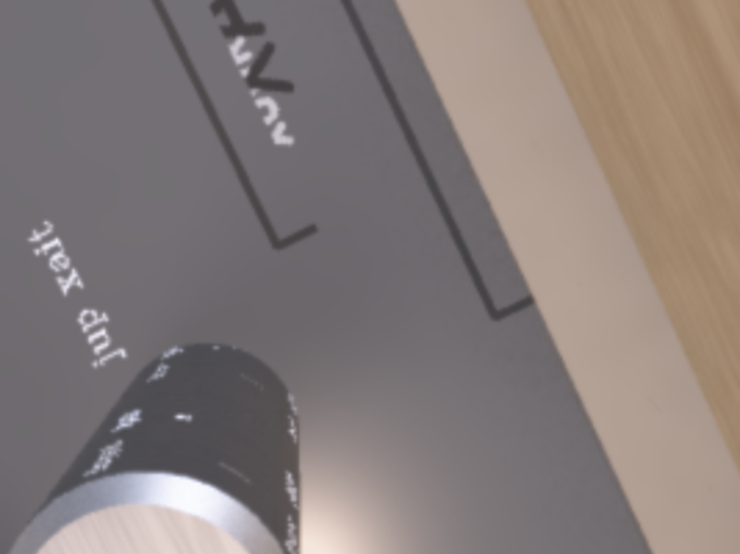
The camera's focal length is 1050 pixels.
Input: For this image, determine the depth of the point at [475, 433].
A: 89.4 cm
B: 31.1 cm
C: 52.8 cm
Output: B
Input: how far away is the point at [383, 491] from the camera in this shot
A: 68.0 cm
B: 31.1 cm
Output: B
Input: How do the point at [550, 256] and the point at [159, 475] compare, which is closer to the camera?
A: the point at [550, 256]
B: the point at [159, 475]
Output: B
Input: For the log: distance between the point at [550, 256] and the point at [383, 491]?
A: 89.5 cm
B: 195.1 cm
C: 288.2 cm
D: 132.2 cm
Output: A
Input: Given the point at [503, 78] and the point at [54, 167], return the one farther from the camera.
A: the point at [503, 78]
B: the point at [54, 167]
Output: A
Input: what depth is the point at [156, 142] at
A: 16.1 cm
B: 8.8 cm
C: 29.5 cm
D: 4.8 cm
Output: C
